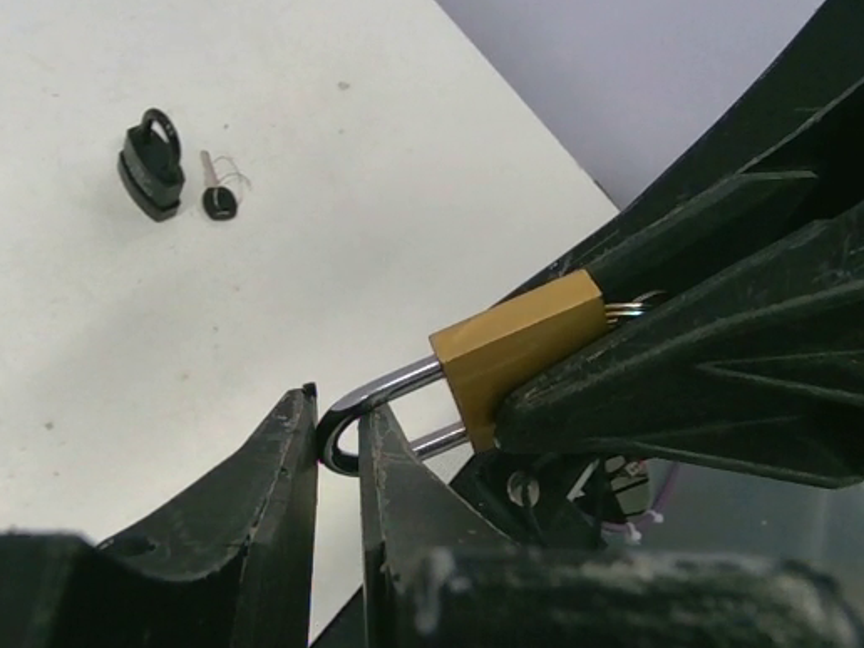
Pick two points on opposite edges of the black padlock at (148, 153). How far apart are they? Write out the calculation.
True size ≈ 7.6 cm
Endpoints: (143, 117), (158, 220)
Size in pixels = √((158 − 143)² + (220 − 117)²) = 104 px
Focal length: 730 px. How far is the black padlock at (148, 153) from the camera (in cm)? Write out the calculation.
Distance from the camera = focal length × true size ÷ size in pixels = 730 × 7.6 ÷ 104 = 53.3 cm
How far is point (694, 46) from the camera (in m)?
0.679
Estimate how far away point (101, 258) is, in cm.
51.3
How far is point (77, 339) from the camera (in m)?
0.487
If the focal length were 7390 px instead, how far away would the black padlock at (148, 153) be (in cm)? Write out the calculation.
Distance from the camera = focal length × true size ÷ size in pixels = 7390 × 7.6 ÷ 104 = 540.0 cm
